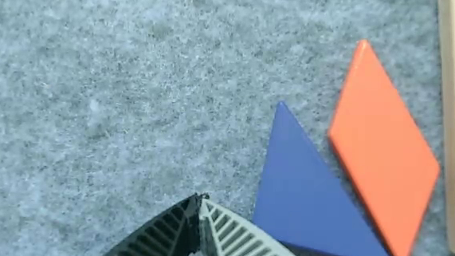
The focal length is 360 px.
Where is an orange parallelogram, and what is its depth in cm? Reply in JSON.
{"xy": [388, 159], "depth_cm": 11.4}
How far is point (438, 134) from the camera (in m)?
0.121
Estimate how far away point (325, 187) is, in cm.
11.7
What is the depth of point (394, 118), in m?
0.115
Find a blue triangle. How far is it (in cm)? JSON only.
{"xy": [304, 209], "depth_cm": 11.7}
